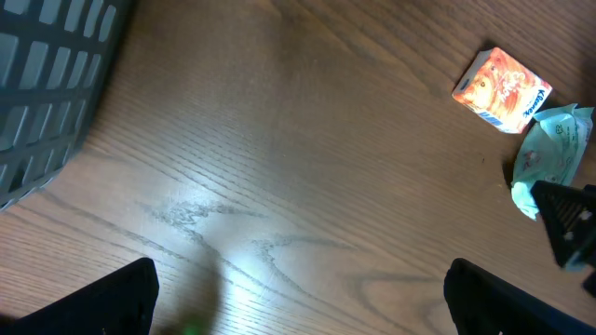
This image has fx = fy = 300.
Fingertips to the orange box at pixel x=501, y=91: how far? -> ~284 mm
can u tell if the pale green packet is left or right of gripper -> right
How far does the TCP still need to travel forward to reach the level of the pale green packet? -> ~211 mm
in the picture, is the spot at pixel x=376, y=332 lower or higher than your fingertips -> lower
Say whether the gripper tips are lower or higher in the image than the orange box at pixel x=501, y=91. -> lower
